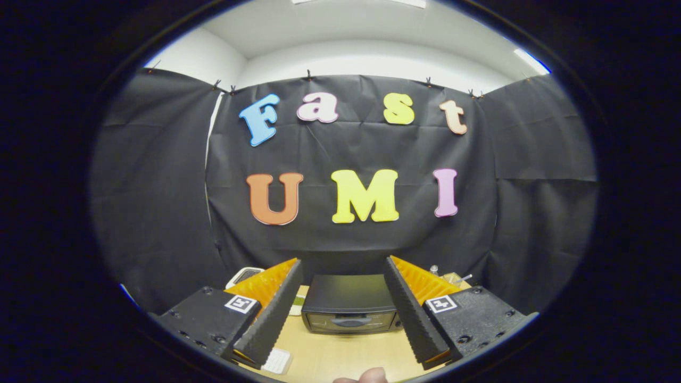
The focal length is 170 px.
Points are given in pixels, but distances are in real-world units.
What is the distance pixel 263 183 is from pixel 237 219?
10.86 inches

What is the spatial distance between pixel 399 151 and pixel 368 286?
79.7 centimetres

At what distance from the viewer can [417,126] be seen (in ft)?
3.04

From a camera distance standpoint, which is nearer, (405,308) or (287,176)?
(405,308)

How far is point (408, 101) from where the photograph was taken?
0.92 meters

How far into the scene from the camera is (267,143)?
881 mm

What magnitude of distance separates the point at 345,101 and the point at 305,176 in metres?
0.58

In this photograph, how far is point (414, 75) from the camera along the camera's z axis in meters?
0.91

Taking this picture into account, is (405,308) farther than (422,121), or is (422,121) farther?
(422,121)

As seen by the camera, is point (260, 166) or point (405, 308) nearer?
point (405, 308)

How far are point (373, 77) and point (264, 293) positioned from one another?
1.31 m

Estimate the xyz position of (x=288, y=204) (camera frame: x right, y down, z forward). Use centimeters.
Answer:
(-29.1, 3.3, 86.8)

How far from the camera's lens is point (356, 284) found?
51.4 cm

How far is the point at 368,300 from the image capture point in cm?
42.8

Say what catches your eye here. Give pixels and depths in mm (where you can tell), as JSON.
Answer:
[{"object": "black toaster oven", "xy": [349, 303], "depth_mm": 414}, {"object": "wooden table", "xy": [340, 356]}, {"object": "white card", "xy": [277, 360]}]

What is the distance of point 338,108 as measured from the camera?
35.30 inches

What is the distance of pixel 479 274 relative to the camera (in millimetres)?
862

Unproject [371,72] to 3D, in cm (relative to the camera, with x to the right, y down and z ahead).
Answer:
(18.8, -102.3, 90.2)
